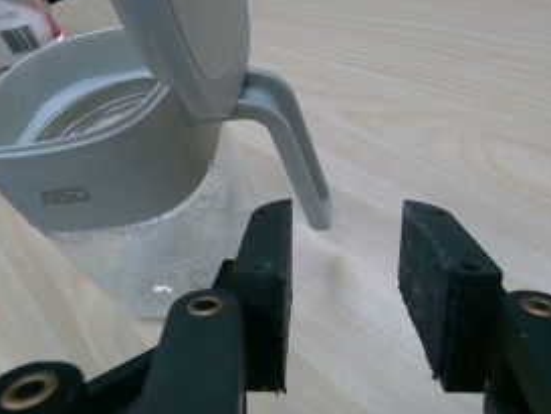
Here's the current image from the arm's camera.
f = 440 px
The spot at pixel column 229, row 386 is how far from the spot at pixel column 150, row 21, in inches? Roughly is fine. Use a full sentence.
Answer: The spot at pixel column 229, row 386 lies at a distance from the spot at pixel column 150, row 21 of about 3 inches.
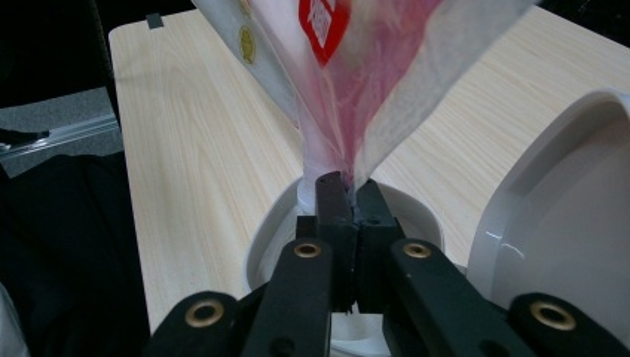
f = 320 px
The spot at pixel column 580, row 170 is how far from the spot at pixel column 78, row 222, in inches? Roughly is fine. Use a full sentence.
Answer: The spot at pixel column 580, row 170 lies at a distance from the spot at pixel column 78, row 222 of about 16 inches.
